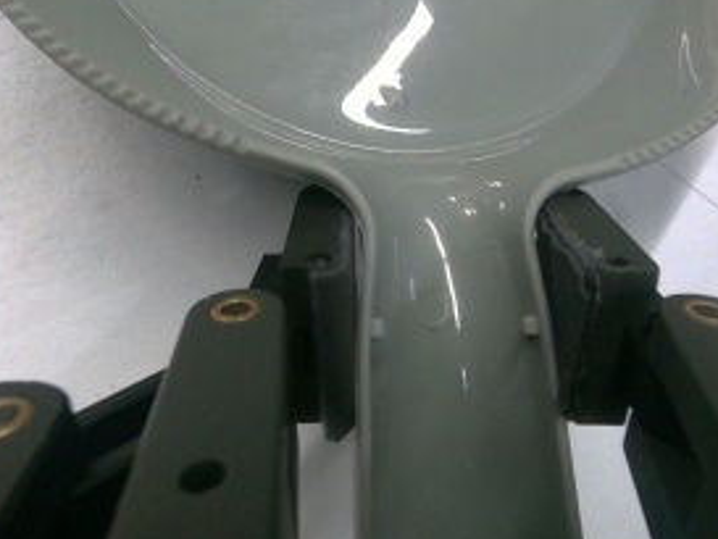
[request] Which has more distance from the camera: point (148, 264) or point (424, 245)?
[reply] Point (148, 264).
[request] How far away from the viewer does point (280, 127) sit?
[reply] Approximately 0.116 m.
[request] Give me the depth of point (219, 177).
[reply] Approximately 0.127 m.
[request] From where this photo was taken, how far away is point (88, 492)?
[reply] Approximately 0.065 m.
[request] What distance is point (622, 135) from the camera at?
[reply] Approximately 0.108 m.
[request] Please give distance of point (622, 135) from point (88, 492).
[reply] Approximately 0.106 m.
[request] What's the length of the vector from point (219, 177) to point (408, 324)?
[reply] Approximately 0.058 m.
